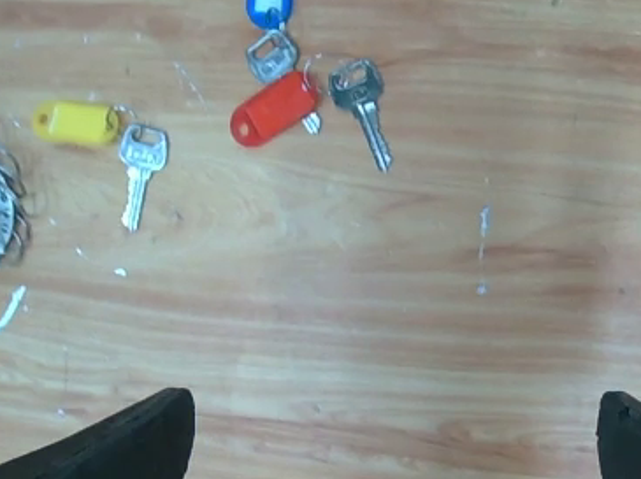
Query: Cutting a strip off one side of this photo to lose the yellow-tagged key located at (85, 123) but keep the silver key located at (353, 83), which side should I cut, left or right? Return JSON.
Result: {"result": "left"}
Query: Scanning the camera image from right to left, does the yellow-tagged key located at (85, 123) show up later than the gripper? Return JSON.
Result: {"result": "yes"}
